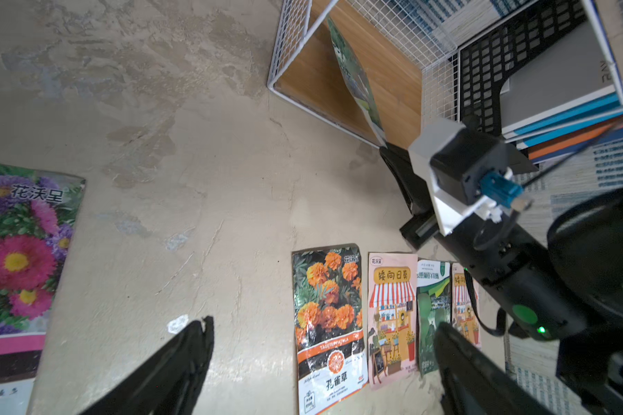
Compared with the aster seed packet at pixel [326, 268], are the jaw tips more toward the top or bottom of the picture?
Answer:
bottom
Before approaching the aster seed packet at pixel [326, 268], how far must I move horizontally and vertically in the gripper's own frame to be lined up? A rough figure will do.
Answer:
right by 0.01 m; down by 0.12 m
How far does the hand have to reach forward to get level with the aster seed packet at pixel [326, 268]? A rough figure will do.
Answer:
around 0.17 m
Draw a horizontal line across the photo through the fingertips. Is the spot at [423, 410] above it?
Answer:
no
